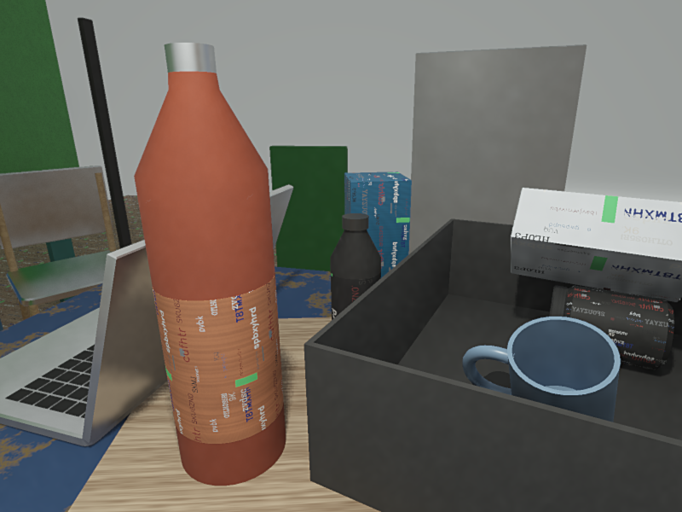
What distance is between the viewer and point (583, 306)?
0.460 meters

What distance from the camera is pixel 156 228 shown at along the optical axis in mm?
270

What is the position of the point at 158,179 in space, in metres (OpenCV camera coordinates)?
(-0.109, -0.046, 0.257)

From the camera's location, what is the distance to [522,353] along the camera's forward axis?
32.0cm

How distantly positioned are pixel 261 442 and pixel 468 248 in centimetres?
41.4

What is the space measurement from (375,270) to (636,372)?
0.975ft

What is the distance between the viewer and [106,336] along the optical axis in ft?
1.055

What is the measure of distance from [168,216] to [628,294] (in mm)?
466

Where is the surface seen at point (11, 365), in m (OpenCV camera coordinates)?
(-0.365, 0.121, 0.475)

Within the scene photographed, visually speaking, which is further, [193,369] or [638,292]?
[638,292]

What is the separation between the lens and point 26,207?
1751 millimetres

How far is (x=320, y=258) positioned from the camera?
2.352 metres

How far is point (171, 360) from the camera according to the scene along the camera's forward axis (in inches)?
11.97

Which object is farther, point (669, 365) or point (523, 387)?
point (669, 365)

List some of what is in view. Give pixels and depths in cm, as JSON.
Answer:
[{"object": "bottle", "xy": [212, 276], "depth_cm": 27.6}, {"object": "mug", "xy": [556, 366], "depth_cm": 33.5}, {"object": "jar", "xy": [621, 321], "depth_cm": 44.1}]

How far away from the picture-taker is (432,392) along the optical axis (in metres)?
0.256

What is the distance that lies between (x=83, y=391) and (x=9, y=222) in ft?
5.593

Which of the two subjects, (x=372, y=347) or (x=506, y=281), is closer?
(x=372, y=347)
